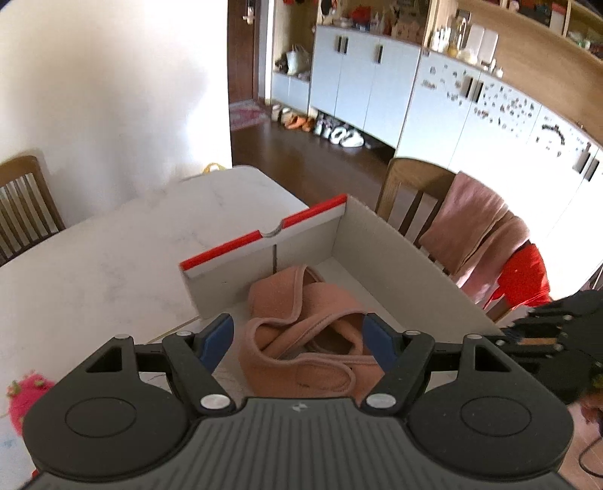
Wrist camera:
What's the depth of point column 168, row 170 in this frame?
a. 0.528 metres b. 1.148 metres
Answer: b
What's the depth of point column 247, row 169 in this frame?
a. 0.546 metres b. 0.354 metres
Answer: a
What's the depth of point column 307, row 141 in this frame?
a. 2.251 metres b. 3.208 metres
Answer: a
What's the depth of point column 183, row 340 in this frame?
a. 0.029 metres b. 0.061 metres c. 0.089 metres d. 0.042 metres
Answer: c
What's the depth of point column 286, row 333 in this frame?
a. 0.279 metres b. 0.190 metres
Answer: a
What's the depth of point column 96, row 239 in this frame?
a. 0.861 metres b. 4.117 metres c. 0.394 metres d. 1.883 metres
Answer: c
